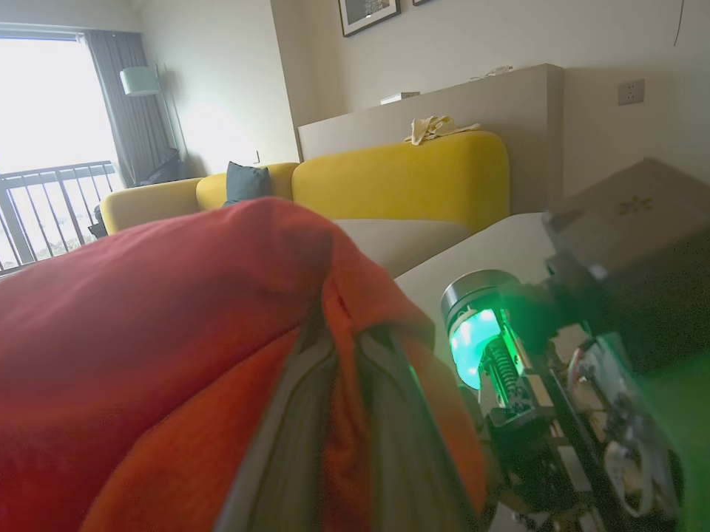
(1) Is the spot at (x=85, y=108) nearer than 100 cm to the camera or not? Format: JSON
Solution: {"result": false}
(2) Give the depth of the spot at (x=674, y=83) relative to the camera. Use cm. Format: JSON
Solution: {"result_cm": 127}
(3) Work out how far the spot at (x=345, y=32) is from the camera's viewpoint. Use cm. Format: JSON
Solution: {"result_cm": 209}
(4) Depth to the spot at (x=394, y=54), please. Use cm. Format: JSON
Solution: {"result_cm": 195}
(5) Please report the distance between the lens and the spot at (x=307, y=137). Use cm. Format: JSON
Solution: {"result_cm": 212}
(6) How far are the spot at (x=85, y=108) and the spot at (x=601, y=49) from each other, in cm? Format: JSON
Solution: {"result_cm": 369}
